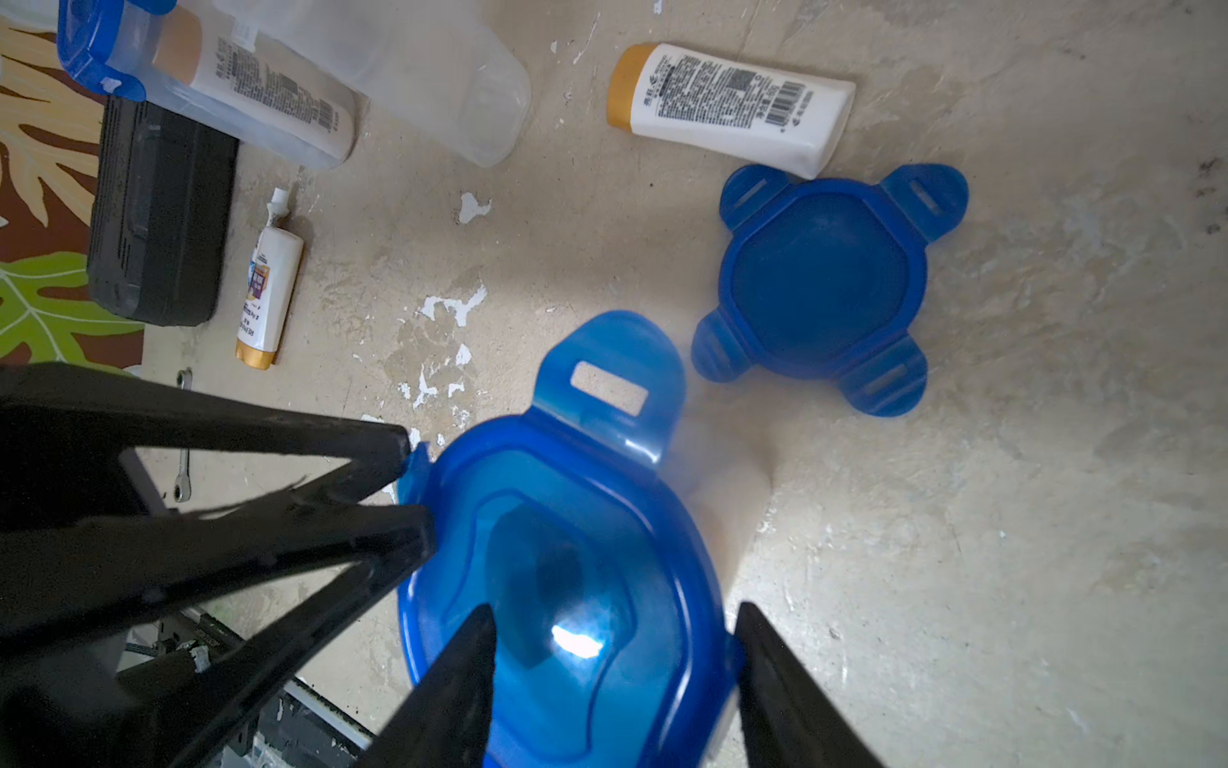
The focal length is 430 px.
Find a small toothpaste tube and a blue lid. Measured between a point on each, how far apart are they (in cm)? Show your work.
Small toothpaste tube: at (765, 116), depth ~ 19.2 cm
Blue lid: at (825, 257), depth ~ 19.7 cm
Offset across the image ~ 6.4 cm
Depth offset = 19.7 - 19.2 = 0.5 cm
Total distance = sqrt(offset across the image**2 + depth offset**2) = sqrt(6.4**2 + 0.5**2) = 6.4 cm
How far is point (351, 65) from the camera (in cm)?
20.4
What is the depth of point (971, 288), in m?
0.179
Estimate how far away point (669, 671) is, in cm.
9.0
